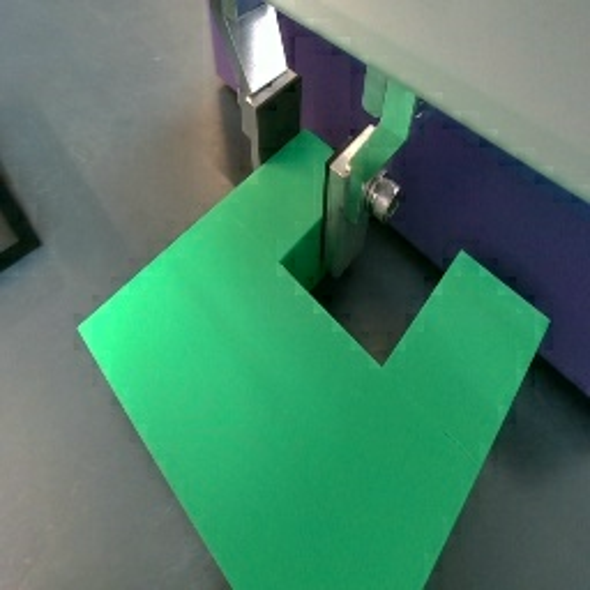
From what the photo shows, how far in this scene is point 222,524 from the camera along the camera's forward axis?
0.085m

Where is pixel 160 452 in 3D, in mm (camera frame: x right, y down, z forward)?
(-33, 31, 93)

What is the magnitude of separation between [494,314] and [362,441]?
0.053 metres

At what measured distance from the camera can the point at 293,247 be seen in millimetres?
123

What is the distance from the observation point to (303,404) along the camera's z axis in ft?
0.321

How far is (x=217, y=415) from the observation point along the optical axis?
0.096 meters

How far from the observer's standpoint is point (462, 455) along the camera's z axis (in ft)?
0.301

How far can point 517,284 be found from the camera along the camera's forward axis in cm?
12.6

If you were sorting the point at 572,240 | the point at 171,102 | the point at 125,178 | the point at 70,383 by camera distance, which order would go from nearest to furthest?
the point at 572,240 → the point at 70,383 → the point at 125,178 → the point at 171,102

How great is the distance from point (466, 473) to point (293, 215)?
80mm

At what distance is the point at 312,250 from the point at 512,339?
0.224 feet

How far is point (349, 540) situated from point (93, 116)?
20.7 centimetres

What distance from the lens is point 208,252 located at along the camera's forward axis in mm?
121

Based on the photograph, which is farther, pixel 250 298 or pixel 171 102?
pixel 171 102

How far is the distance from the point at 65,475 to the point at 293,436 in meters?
0.079

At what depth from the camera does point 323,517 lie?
0.280 feet

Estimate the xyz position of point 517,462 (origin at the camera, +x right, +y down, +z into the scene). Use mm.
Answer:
(76, 42, 118)

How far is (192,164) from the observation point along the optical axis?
18.2 cm

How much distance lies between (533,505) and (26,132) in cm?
26.2

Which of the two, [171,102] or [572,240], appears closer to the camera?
[572,240]

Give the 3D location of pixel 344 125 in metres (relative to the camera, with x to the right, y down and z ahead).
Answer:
(0.025, -0.055, 0.157)

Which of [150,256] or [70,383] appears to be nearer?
[70,383]

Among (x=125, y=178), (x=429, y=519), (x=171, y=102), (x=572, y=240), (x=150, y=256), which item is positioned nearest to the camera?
(x=429, y=519)
